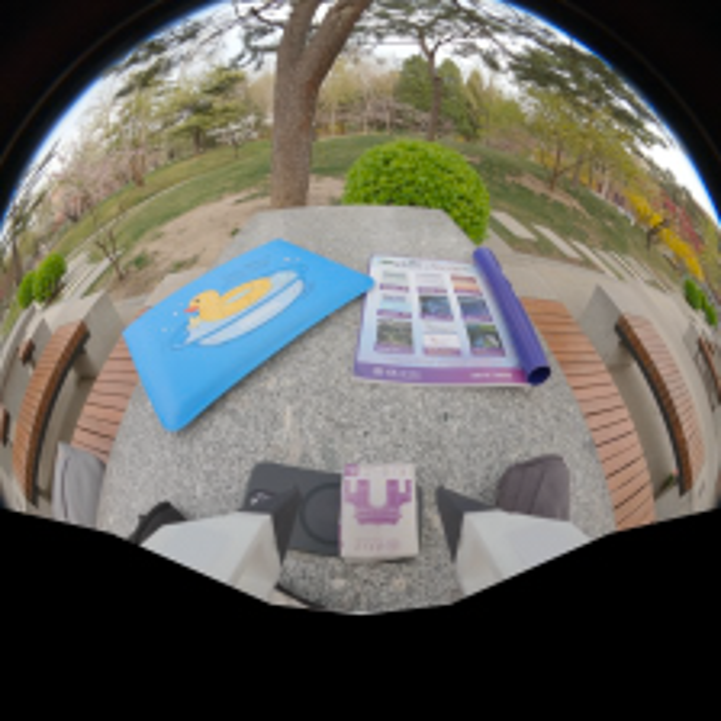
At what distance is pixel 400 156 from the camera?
129.4 centimetres

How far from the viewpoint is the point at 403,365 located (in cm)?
31.6

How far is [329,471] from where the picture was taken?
237 millimetres

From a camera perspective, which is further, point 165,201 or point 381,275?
point 165,201

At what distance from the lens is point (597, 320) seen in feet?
4.396

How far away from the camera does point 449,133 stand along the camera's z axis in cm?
345.5

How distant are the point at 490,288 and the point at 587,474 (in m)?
0.316

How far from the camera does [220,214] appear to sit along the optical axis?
2780 millimetres

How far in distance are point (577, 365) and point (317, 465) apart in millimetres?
1044

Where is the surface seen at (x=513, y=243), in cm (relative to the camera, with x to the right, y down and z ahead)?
(156.6, -122.8, 238.9)

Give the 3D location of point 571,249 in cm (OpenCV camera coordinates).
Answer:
(264.5, -142.3, 255.2)

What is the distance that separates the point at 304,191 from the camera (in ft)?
7.794

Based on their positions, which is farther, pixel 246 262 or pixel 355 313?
pixel 246 262

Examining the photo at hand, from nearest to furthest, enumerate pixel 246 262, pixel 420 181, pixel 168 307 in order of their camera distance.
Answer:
pixel 168 307
pixel 246 262
pixel 420 181

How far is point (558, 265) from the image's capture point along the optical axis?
91.92 inches

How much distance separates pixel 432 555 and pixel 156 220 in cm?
490.4

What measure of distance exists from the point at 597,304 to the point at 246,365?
2009 mm
